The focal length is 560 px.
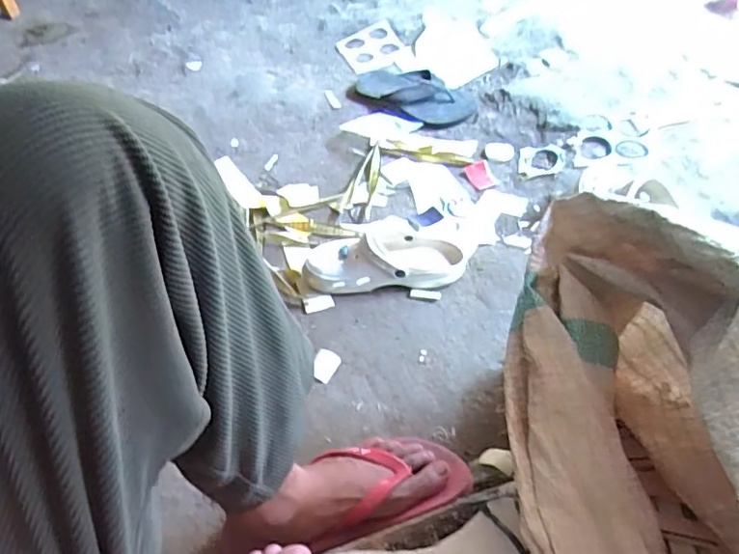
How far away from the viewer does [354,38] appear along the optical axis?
131.0 centimetres

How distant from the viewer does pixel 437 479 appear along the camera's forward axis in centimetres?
61.7

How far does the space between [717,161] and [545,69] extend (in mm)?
375

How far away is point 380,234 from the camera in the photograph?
89.7 centimetres

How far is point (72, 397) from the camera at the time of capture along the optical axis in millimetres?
267

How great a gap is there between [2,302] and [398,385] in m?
0.544

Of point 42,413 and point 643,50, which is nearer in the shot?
point 42,413

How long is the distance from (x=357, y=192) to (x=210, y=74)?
1.819 feet

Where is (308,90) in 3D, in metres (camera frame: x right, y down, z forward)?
(-0.131, -0.398, 1.193)

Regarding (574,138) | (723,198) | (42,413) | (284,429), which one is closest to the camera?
(42,413)

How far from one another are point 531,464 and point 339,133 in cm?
81.9

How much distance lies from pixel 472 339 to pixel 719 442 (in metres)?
0.492

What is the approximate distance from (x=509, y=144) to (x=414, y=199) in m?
0.219

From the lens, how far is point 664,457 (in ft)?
1.535

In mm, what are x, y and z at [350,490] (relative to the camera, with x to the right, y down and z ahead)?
(-19, 218, 571)

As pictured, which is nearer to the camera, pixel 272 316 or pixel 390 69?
pixel 272 316

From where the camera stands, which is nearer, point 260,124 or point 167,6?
point 260,124

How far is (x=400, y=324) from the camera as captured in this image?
2.635 feet

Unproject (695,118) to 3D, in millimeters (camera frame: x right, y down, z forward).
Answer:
(574, -280, 985)

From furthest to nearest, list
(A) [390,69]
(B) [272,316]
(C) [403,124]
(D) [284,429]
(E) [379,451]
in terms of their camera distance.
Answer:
(A) [390,69] > (C) [403,124] > (E) [379,451] > (D) [284,429] > (B) [272,316]

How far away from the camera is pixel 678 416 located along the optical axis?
1.695 feet

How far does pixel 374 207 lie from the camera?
1.005 meters

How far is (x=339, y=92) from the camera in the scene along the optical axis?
1181mm
